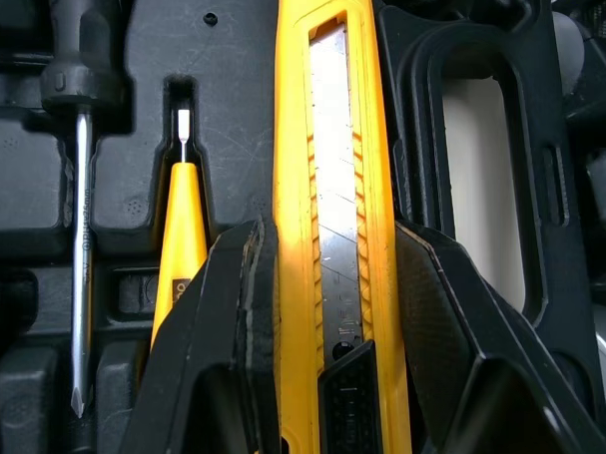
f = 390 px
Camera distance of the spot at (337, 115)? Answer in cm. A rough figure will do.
About 10 cm
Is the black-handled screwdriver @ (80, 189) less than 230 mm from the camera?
Yes
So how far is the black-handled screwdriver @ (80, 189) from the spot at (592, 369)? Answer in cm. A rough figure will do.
About 15 cm
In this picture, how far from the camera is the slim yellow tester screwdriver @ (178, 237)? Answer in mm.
About 103 mm
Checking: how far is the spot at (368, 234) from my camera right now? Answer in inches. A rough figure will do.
About 4 in
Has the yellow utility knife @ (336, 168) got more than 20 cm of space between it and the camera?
No
